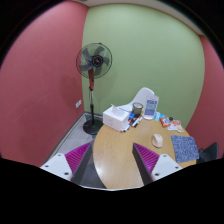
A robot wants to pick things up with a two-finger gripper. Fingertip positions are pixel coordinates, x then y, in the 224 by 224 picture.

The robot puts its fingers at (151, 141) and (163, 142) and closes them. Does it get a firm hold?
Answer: Yes

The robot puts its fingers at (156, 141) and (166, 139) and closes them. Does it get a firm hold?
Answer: No

